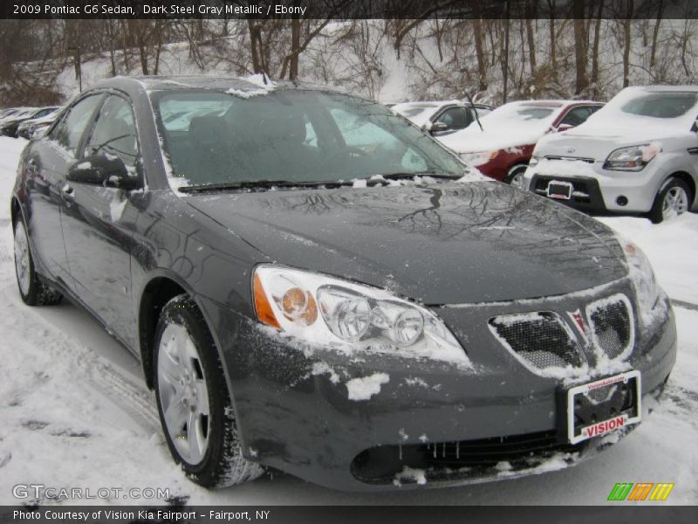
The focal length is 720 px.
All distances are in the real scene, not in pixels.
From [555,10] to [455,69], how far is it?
515cm

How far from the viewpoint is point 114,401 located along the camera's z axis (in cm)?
330

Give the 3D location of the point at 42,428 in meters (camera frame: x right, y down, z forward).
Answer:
(-1.29, 0.70, 3.03)

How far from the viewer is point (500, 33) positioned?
107ft

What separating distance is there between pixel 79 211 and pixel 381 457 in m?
2.17

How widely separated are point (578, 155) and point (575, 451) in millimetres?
6029

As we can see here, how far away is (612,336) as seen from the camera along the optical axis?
233 cm

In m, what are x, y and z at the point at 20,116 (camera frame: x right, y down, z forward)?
(-14.78, -6.54, 32.31)

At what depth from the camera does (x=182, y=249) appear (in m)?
2.59

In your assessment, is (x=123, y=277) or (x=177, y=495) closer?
(x=177, y=495)

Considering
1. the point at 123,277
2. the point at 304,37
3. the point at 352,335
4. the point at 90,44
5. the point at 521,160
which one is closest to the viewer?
the point at 352,335

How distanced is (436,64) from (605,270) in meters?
34.8

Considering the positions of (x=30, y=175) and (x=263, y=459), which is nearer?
(x=263, y=459)

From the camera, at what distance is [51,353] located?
3924 millimetres

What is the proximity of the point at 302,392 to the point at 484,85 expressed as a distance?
3010cm

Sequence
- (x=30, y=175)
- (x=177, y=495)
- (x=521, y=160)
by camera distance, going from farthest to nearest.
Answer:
(x=521, y=160), (x=30, y=175), (x=177, y=495)

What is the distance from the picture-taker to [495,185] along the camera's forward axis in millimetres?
3494

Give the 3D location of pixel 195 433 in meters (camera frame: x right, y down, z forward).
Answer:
(-0.54, 0.61, 2.54)

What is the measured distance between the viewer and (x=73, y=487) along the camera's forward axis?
2.57 meters

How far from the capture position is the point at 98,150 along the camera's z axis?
3.65 meters

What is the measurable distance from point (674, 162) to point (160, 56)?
136ft

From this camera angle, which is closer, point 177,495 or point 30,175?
point 177,495

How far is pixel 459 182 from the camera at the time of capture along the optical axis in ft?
11.3
